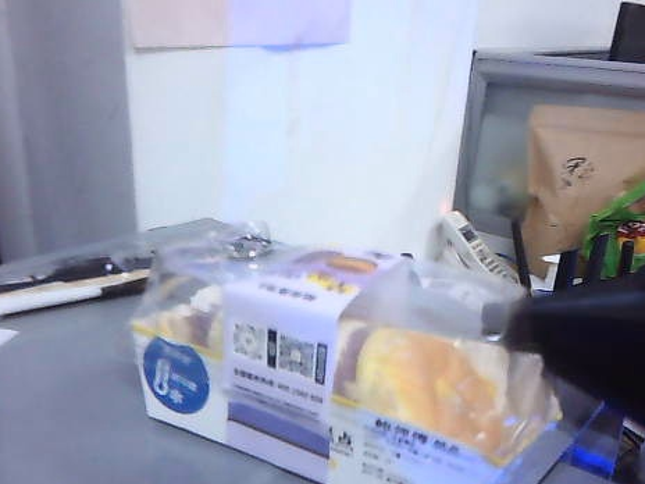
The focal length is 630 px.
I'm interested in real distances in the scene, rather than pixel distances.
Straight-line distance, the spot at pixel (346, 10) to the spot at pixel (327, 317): 0.592 m.
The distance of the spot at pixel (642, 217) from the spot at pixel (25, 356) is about 0.814 m.
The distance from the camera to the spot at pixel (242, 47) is 0.612 m.
